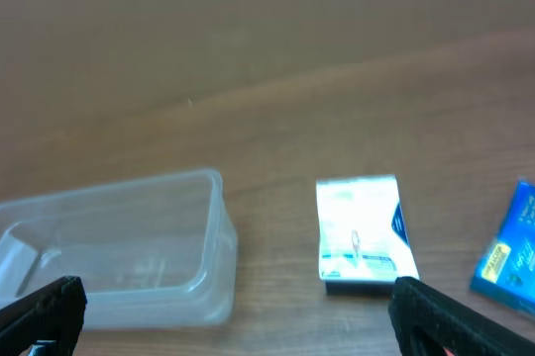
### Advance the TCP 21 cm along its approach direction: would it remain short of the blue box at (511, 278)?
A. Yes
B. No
B

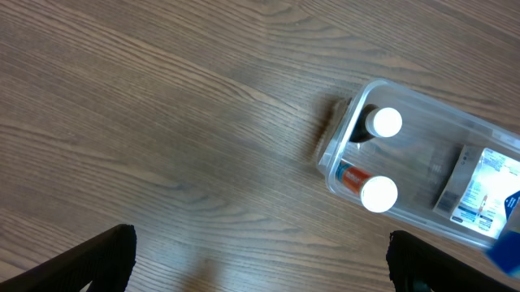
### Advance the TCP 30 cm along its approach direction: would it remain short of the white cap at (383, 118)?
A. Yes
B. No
B

